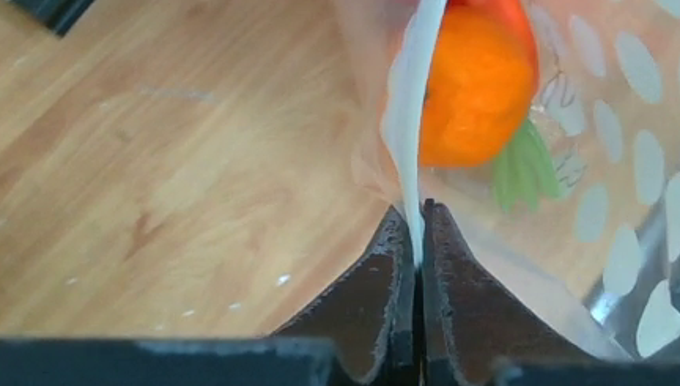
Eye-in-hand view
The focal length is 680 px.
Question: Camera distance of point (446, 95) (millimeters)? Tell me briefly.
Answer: Point (446, 95) sits 261 millimeters from the camera.

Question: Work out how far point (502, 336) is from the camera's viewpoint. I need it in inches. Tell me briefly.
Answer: Looking through the camera, point (502, 336) is about 3.1 inches away.

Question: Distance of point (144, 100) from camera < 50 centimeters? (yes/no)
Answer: yes

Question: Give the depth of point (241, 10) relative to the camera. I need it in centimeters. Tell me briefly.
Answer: The camera is separated from point (241, 10) by 34.3 centimeters.

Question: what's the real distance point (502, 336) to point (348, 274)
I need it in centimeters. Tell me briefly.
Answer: A string stretched from point (502, 336) to point (348, 274) would measure 3.0 centimeters.

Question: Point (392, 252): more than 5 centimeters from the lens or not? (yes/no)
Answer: yes

